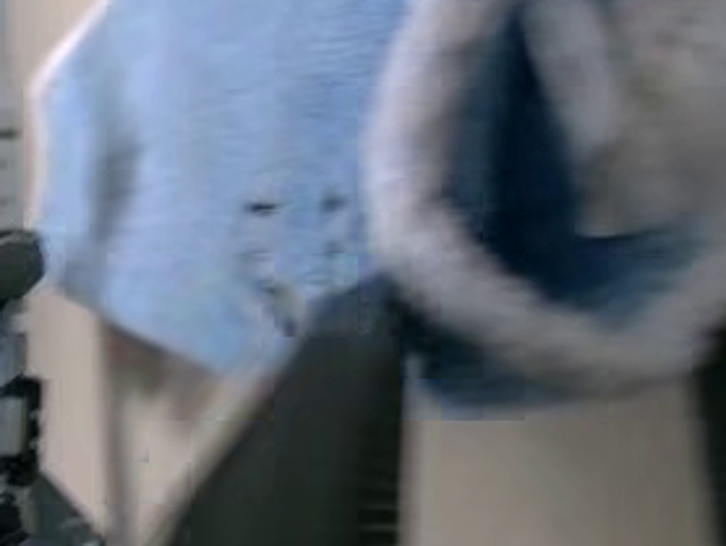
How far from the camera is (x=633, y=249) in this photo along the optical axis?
0.266 feet

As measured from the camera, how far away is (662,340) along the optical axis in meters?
0.078

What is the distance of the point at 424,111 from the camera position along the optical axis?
0.269 ft

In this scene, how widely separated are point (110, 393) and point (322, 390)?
39.0cm

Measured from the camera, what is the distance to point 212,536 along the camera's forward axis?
6.9 cm

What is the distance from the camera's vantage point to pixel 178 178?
22.6 cm

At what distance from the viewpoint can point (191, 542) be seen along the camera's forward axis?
70mm

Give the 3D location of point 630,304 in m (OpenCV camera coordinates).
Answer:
(0.021, 0.002, 0.079)

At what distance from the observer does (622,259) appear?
0.081 metres

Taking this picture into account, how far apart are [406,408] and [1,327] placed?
312mm

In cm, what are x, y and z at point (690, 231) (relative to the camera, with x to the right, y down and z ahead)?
(2.6, -0.3, 7.9)

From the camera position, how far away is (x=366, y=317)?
0.266 feet

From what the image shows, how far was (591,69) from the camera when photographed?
7.9 centimetres

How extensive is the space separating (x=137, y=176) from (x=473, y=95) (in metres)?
0.186

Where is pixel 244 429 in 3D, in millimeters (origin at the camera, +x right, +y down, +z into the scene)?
(-8, 11, 76)

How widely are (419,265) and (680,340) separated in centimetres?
2.1
